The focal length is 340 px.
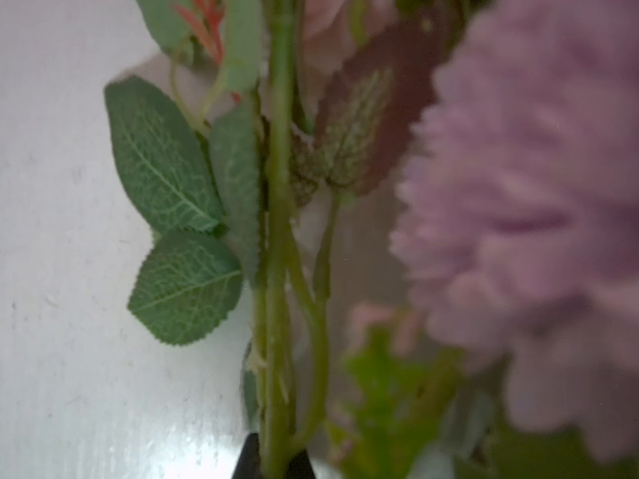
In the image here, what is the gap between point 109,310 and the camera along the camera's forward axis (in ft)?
0.33

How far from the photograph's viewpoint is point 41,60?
0.327ft

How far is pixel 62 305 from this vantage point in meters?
0.10

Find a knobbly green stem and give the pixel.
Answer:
(279,271)

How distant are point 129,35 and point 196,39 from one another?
0.093ft

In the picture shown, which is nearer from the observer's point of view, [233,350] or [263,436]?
[263,436]

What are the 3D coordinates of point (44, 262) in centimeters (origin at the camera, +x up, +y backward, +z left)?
(-0.7, -10.1, 9.1)

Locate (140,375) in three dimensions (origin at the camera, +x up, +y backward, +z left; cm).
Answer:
(-4.2, -10.2, 5.9)

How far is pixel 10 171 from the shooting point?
10.0cm

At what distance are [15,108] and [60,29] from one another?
0.092 ft

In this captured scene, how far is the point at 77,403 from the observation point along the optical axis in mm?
102

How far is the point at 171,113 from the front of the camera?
82mm

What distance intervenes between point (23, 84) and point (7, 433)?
0.11m

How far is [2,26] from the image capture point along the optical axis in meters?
0.10

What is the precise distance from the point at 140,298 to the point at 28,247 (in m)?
0.05

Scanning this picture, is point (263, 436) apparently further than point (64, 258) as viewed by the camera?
No

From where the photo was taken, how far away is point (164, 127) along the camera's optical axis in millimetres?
82

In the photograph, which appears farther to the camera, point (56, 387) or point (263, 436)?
point (56, 387)
